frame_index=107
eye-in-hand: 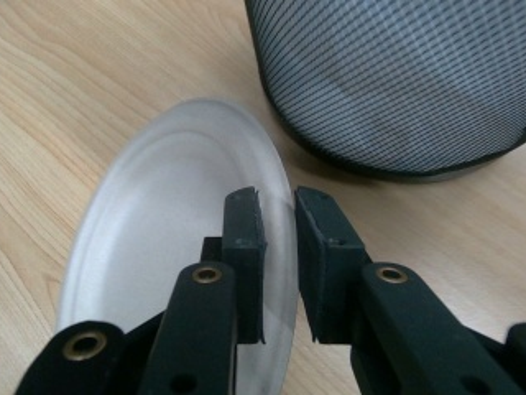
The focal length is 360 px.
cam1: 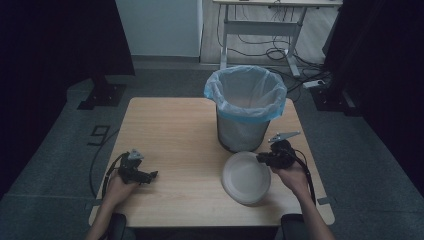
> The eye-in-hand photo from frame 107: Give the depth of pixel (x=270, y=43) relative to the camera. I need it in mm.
180 millimetres
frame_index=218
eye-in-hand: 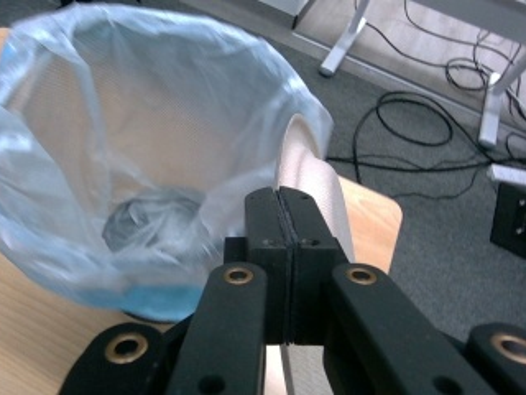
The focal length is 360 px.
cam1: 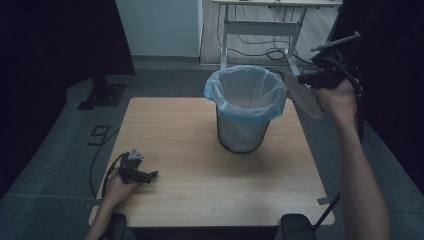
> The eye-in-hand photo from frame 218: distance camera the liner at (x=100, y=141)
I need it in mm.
368 millimetres
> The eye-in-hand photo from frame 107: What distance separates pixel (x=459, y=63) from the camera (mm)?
138 millimetres
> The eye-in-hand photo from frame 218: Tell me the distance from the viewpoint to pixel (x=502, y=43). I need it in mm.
1914 millimetres
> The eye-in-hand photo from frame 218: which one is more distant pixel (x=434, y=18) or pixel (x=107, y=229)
pixel (x=434, y=18)
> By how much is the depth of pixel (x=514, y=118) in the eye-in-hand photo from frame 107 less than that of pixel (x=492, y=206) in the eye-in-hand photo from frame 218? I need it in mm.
1206 millimetres
